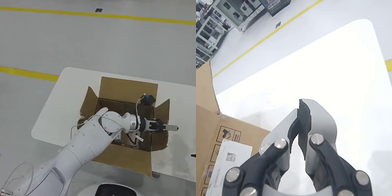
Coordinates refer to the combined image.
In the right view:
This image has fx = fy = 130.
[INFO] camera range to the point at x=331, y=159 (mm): 68
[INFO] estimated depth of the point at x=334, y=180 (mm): 58
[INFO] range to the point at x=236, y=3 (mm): 3236
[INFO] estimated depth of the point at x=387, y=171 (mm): 182
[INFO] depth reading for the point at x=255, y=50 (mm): 2514
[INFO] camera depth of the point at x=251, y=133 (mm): 315
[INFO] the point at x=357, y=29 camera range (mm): 358
